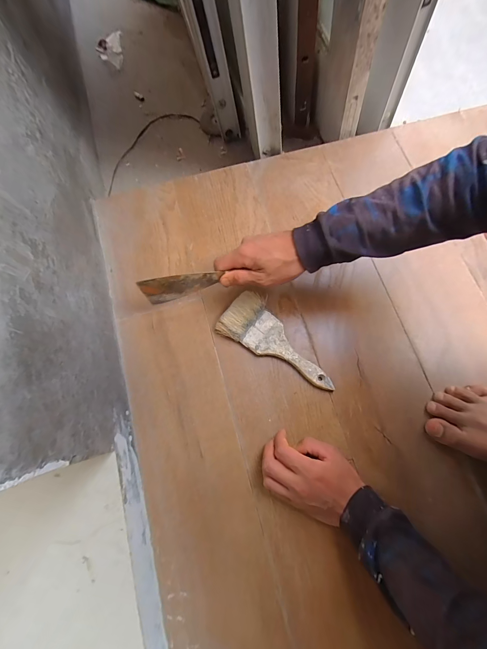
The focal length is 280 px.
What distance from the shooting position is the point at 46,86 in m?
0.48

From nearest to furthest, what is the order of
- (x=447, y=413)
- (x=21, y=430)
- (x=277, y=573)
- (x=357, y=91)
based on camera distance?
(x=21, y=430), (x=277, y=573), (x=447, y=413), (x=357, y=91)

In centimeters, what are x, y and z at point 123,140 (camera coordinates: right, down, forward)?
(-29.9, -46.0, 70.4)

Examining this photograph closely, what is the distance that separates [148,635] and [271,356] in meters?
0.38

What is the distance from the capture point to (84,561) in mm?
326

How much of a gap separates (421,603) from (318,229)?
0.38m

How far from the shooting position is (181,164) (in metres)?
0.67

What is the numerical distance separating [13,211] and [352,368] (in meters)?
0.47

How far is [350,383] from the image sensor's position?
436mm

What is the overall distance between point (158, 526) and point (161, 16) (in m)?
1.24

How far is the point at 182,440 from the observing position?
417 millimetres

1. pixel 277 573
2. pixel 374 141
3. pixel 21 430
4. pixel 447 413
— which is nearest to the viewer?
pixel 21 430

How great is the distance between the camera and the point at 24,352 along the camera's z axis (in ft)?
0.82

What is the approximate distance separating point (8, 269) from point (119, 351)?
216 mm

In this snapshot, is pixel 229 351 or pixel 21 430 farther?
pixel 229 351

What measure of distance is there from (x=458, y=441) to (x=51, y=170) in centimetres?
68.6

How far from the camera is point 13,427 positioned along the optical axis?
21.6 centimetres

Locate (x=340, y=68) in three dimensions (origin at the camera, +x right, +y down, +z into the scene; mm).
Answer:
(167, -443, 487)

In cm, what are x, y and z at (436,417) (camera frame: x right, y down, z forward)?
(28.0, 13.5, 40.9)

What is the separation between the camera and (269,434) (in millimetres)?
414

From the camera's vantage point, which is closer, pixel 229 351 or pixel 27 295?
pixel 27 295

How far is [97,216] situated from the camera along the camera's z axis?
0.53 metres
